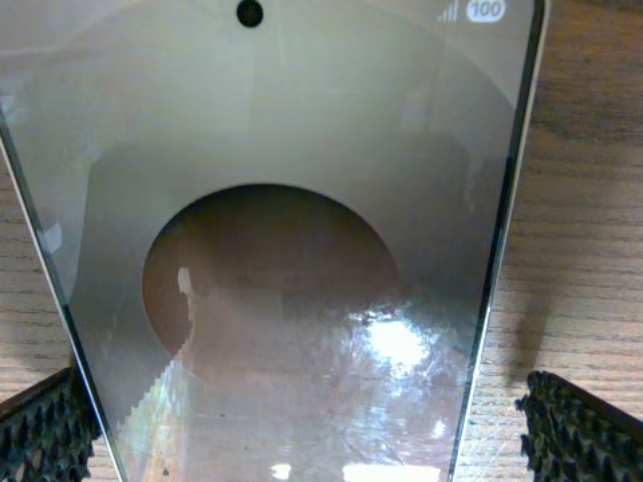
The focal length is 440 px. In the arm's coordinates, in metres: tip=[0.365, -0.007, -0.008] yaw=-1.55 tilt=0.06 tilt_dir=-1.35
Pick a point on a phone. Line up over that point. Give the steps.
Phone: pixel (263, 146)
Where the gripper would land: (317, 395)
Offset right in the picture ≈ -0.008 m
Offset up in the picture ≈ 0.055 m
Picture right, in the arm's axes = (cos(yaw), sin(yaw)) = (cos(-1.55), sin(-1.55)) = (0.021, -1.000)
Picture up, in the arm's axes = (-sin(yaw), cos(yaw)) = (1.000, 0.021)
Move = offset right × picture right + offset up × picture up = -0.008 × (0.021, -1.000) + 0.055 × (1.000, 0.021) = (0.055, 0.009) m
Goal = tip + move = (0.365, -0.007) + (0.055, 0.009) = (0.420, 0.002) m
Length of the move = √(0.055² + 0.009²) = 0.056 m
Already lined up (within 0.02 m)? 0.056 ≥ 0.02, so no
